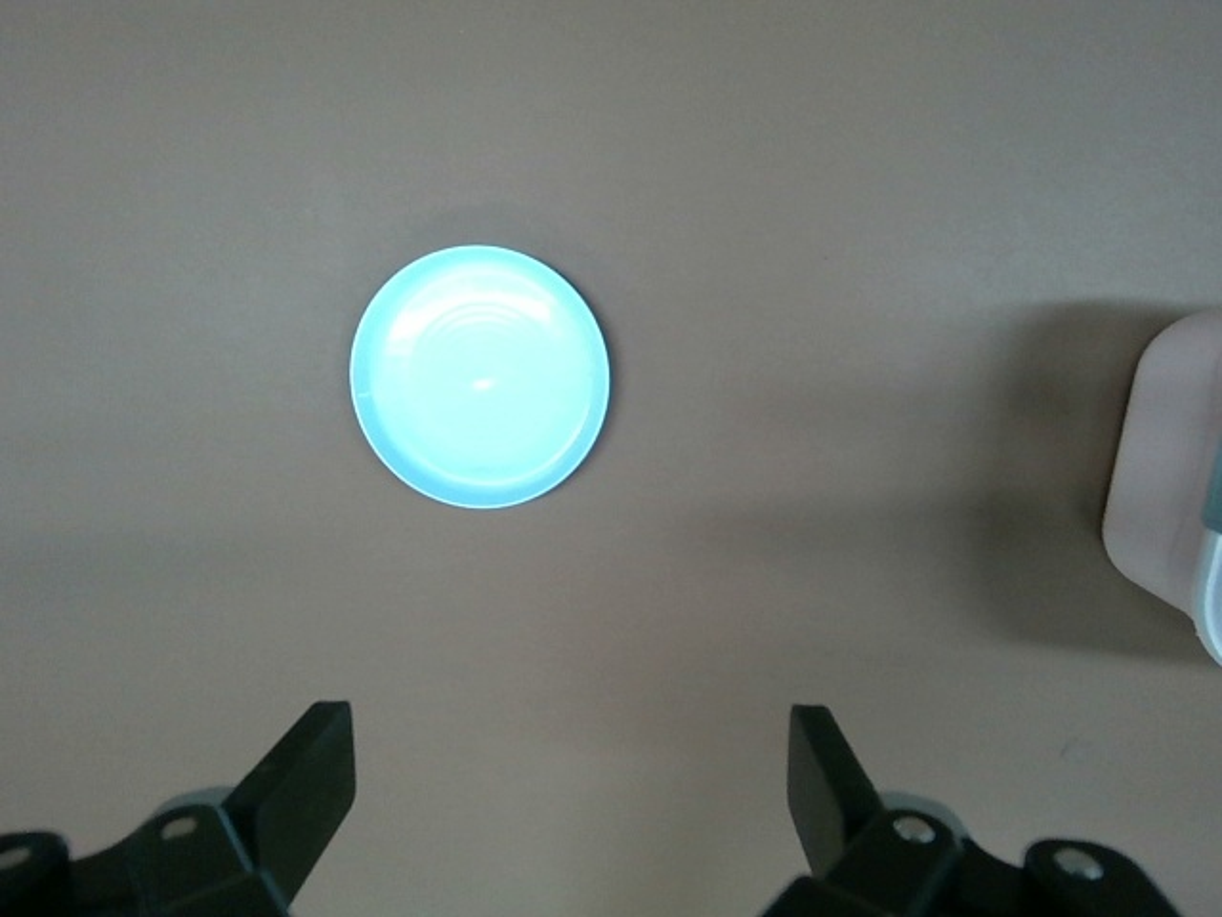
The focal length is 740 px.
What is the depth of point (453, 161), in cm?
51.7
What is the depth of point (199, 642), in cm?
58.7
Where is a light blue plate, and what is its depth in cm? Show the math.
Location: (480, 377)
Endpoints: (480, 247), (480, 509)
Size in pixels = 509 - 247 = 262 px
Physical size ≈ 18.6 cm
Distance from the camera = focal length · physical size / size in pixels = 740 · 18.6 / 262 = 52.5 cm
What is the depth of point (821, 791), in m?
0.125
